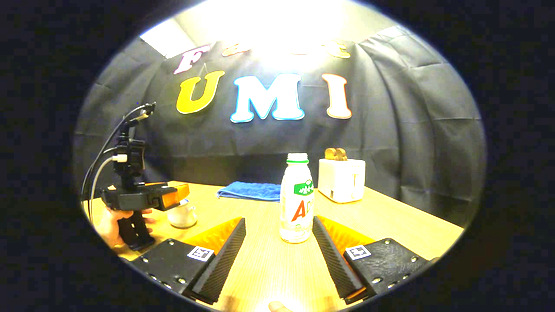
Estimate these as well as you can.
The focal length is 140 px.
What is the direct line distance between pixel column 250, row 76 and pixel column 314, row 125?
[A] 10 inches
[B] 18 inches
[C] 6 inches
B
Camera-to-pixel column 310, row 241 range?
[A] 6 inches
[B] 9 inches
B
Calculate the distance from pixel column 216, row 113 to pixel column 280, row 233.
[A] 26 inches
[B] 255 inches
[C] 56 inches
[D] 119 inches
A
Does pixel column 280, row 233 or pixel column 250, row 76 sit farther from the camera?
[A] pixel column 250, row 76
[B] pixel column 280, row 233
A
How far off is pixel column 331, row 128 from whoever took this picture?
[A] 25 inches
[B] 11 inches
A
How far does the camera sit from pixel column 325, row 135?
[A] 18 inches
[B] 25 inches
B
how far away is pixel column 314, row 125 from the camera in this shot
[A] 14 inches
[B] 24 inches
B
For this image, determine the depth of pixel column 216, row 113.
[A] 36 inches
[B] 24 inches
B
